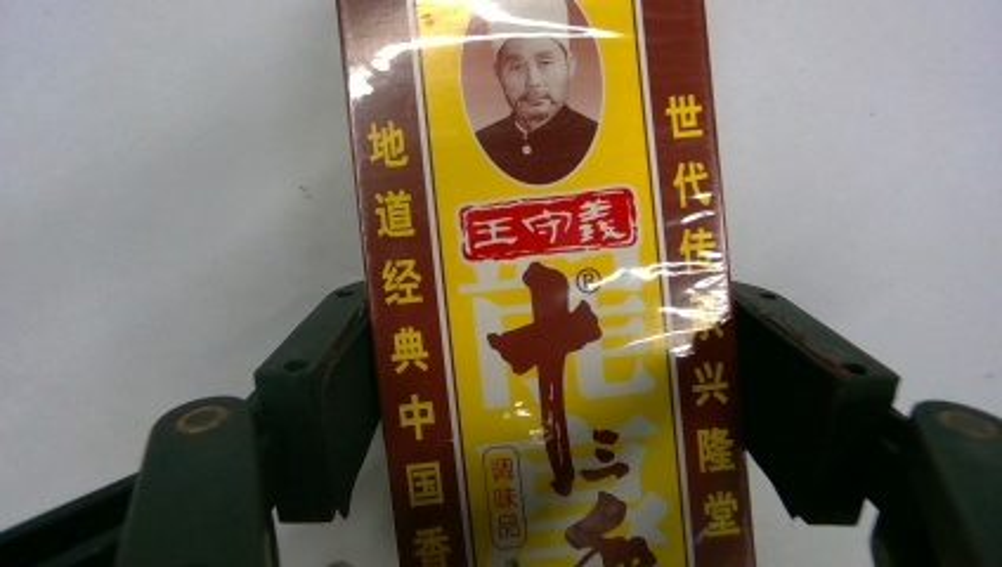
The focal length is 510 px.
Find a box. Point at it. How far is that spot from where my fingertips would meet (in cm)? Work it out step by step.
Where the fingertips would meet: pixel (544, 317), depth ≈ 11.4 cm
Box: pixel (532, 128), depth ≈ 7.5 cm
Forward = object depth - fingertip depth = 7.5 - 11.4 = -3.9 cm
Right of the fingertips ≈ -0.5 cm
Down from the fingertips ≈ -3.0 cm
Distance = sqrt(forward^2 + right^2 + down^2) = sqrt((-3.9)^2 + (-0.5)^2 + (-3.0)^2) = 4.9 cm
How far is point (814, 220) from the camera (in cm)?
11.1
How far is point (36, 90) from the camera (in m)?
0.10
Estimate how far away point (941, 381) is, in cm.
11.3
